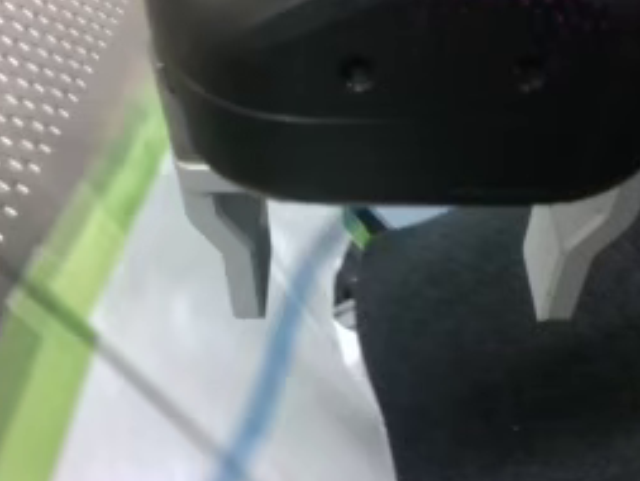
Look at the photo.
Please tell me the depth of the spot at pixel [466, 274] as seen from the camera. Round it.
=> 75 cm
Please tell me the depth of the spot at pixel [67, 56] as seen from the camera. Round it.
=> 50 cm
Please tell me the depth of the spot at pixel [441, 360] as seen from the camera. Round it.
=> 73 cm
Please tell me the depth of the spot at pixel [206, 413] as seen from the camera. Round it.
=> 46 cm
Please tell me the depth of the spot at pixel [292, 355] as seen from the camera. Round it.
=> 62 cm
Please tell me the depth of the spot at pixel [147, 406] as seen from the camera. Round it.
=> 41 cm
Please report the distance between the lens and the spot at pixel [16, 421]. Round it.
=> 33 cm
